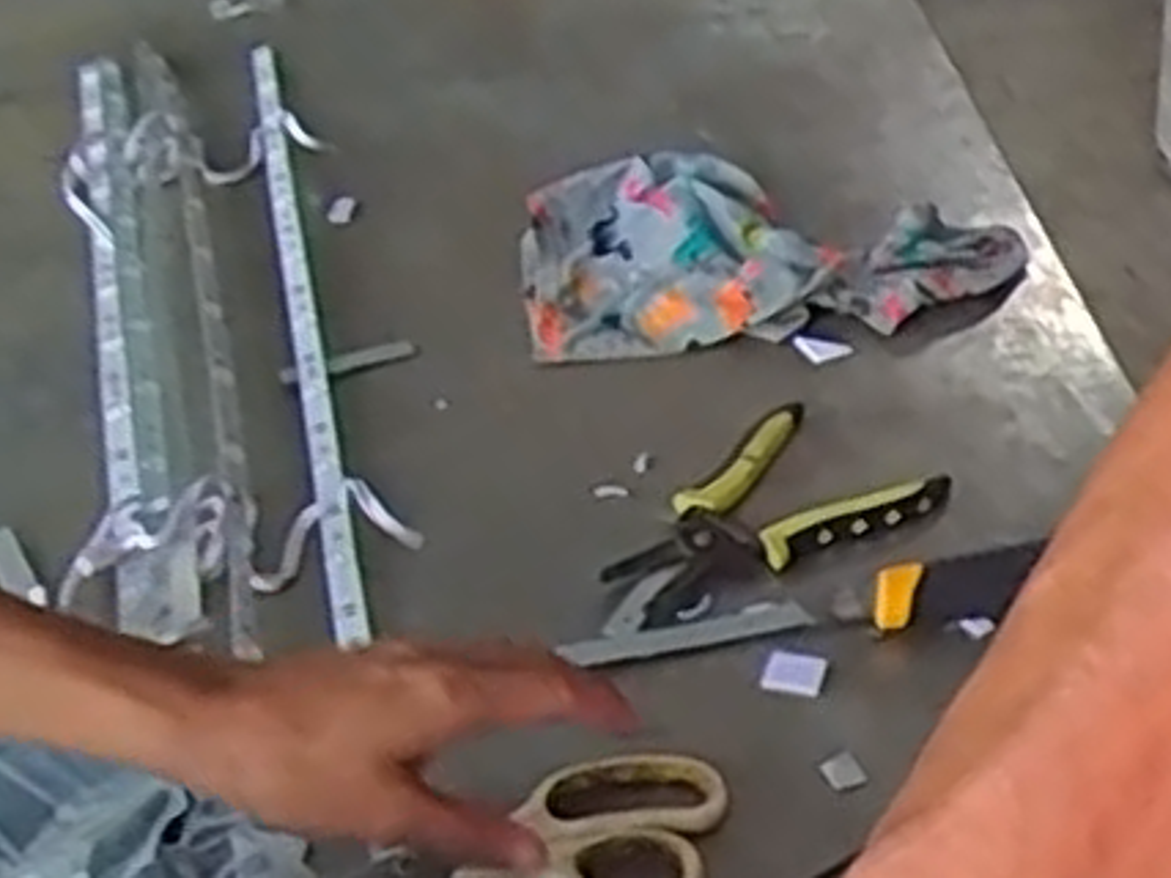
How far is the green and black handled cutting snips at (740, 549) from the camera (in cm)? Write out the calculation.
Endpoints: (602, 632), (951, 481)
Physical span ≈ 18.0 cm
Span in pixels = √((951 - 602)² + (632 - 481)²) = 380 px
Focal length ≈ 1670 px
Depth = focal length × physical span / span in pixels = 1670 × 18.0 / 380 = 79.1 cm
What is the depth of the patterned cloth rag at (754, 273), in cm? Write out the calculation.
Endpoints: (520, 282), (1019, 234)
Physical span ≈ 30.6 cm
Span in pixels = √((1019 - 520)² + (282 - 234)²) = 501 px
Depth = focal length × physical span / span in pixels = 1670 × 30.6 / 501 = 102.0 cm
